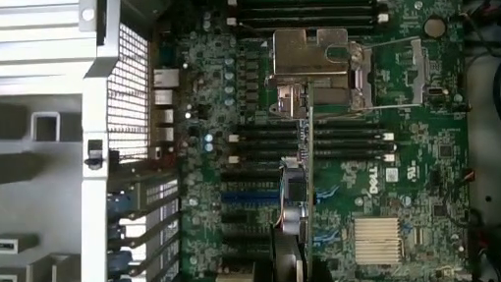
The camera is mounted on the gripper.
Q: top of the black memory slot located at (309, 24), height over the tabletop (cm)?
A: Its top is 1.6 cm up.
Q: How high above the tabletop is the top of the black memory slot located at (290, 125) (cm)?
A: Its top is 1.5 cm up.
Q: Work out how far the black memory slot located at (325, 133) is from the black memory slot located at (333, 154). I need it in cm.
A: 2.3 cm or so.
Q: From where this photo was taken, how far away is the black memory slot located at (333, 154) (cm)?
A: I'd estimate 38.3 cm.
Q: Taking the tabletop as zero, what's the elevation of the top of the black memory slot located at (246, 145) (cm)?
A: Its top is 1.7 cm up.
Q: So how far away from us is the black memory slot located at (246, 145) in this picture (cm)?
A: Maybe 38.5 cm.
